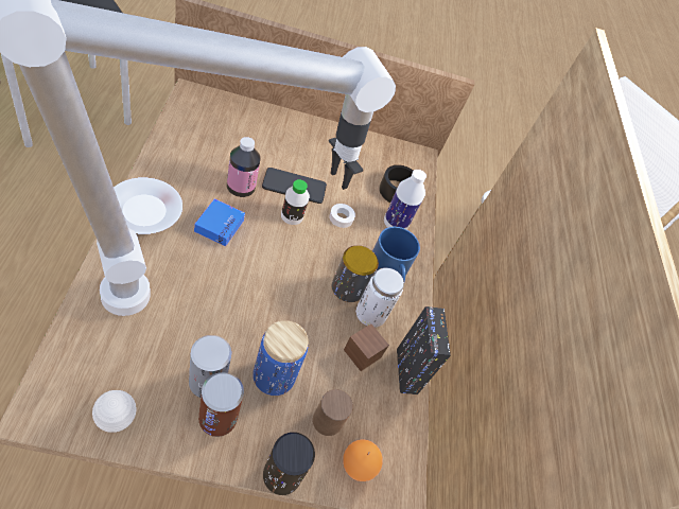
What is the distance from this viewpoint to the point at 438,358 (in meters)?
1.002

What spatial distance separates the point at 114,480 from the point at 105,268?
0.871m

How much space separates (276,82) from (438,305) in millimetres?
1274

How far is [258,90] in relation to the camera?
151.0 cm

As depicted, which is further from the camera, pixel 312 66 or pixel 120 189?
pixel 120 189

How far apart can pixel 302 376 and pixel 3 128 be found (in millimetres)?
1783

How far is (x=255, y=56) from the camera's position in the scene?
0.752m

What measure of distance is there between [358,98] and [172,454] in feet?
2.129

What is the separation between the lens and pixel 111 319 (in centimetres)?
106.8

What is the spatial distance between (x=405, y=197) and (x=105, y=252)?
63.8 cm

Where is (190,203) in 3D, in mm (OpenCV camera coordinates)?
(-330, -114, 1274)

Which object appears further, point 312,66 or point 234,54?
point 312,66

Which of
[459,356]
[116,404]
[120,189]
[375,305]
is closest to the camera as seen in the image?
[116,404]

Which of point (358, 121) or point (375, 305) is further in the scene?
point (375, 305)

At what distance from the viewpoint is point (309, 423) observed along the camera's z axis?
103.8 centimetres

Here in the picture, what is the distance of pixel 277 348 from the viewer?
94.8 centimetres

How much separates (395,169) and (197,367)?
739mm

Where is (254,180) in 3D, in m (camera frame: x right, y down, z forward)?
(-0.192, -0.166, 1.295)

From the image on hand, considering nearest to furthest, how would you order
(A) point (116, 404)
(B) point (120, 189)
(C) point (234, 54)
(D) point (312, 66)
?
(C) point (234, 54)
(D) point (312, 66)
(A) point (116, 404)
(B) point (120, 189)

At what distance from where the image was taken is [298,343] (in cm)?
96.3

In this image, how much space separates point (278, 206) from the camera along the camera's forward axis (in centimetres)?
132.9

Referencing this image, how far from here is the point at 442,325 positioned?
1026mm

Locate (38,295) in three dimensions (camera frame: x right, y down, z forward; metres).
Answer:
(-0.954, 0.130, 1.826)
